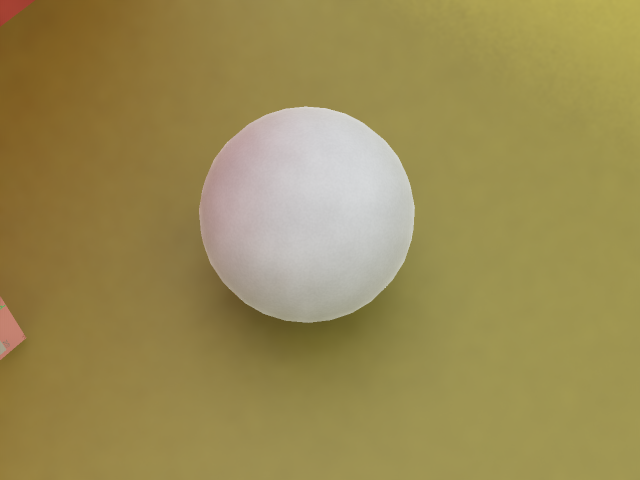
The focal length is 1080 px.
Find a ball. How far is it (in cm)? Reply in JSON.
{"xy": [306, 214], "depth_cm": 31.0}
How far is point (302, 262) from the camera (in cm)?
31.4
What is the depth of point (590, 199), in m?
0.387
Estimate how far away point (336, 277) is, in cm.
31.8
